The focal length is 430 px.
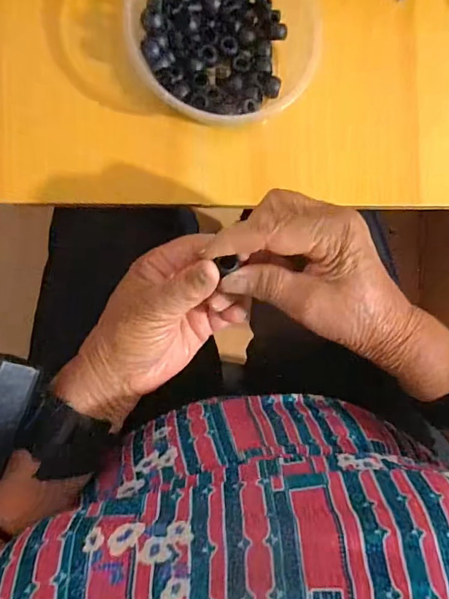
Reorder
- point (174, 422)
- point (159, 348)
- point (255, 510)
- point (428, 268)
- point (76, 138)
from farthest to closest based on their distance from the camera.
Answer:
point (428, 268) → point (76, 138) → point (174, 422) → point (159, 348) → point (255, 510)

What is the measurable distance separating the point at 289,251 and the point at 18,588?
206mm

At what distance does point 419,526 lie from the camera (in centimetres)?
19.6

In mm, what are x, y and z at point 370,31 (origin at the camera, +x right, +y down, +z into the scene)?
(132, -242, 371)

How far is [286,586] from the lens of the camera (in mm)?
180

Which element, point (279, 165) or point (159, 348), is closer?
point (159, 348)

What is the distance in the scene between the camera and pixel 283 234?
246 millimetres

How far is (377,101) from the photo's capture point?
374 millimetres

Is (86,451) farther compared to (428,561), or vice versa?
(86,451)

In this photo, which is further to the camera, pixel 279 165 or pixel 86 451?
pixel 279 165

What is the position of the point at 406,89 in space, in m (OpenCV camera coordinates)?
(0.166, -0.191, 0.373)

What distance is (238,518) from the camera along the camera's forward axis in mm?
213

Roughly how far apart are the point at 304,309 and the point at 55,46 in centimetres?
30.3

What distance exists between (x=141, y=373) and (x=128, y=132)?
203mm

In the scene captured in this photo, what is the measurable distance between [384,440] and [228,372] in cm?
18.9

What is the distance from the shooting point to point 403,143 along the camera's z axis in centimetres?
37.4

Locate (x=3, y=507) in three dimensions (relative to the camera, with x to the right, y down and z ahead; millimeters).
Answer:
(-128, 122, 271)

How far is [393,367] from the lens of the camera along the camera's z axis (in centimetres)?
26.4

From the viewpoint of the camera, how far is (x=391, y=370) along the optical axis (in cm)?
26.6

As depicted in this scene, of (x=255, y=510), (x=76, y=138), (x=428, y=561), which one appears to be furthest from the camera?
(x=76, y=138)

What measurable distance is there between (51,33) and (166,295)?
25.4 cm

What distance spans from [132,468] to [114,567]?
105mm

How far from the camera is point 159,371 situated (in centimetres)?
31.1
